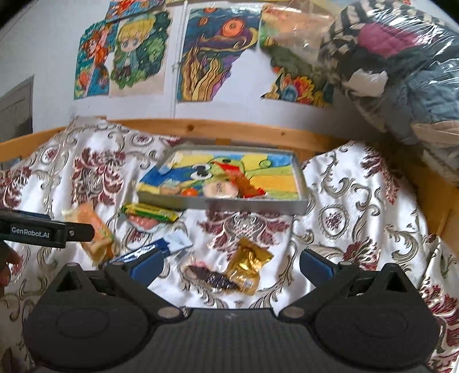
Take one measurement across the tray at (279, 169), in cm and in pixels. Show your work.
Real size: about 36.8 cm
Edges: (144, 175), (305, 182)
Size in pixels = sqrt((305 - 144)^2 + (182 - 175)^2) = 161 px
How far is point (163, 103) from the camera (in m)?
0.67
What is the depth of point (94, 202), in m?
0.38
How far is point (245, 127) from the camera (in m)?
0.60
